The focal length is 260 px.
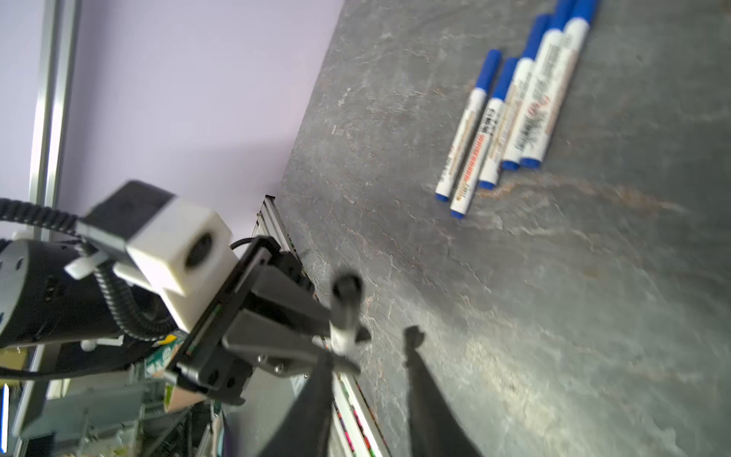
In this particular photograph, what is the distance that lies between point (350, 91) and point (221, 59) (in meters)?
0.284

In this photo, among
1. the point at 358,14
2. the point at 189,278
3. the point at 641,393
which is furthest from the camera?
the point at 358,14

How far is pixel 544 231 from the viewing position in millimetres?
192

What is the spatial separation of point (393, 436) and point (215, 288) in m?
0.229

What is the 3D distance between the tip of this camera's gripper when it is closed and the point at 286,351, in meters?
0.080

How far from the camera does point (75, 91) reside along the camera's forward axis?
1.448 feet

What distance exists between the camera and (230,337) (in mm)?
151

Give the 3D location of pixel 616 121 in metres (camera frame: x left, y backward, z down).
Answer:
(-0.164, -0.171, -0.062)

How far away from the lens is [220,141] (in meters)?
0.576

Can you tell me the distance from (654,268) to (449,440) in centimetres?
17.4

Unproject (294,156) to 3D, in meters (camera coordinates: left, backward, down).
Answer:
(0.172, -0.586, -0.137)

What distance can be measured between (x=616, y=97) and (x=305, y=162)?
18.77 inches

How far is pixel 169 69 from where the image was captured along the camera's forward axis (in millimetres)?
482

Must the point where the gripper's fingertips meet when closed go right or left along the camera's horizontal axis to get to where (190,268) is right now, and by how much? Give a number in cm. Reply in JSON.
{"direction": "left", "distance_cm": 8.0}

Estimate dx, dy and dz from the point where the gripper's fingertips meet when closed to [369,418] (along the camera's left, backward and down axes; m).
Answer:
(-0.001, -0.199, 0.163)

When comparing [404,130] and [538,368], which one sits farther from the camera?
[404,130]

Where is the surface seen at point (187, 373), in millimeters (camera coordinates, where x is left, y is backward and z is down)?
(103, -144, 81)

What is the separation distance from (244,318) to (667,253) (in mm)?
249

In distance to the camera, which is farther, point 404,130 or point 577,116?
point 404,130

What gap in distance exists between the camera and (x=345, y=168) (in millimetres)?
416

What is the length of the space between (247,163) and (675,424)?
709 mm

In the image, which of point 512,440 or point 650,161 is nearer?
point 650,161

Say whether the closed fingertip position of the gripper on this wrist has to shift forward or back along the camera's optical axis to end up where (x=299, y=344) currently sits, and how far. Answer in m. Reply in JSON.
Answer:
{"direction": "forward", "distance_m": 0.061}

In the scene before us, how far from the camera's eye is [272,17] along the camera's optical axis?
51.2cm

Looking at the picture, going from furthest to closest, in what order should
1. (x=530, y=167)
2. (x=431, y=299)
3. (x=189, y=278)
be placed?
(x=431, y=299)
(x=530, y=167)
(x=189, y=278)

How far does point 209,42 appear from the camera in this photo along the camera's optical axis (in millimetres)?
489

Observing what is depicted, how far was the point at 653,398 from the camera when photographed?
139mm
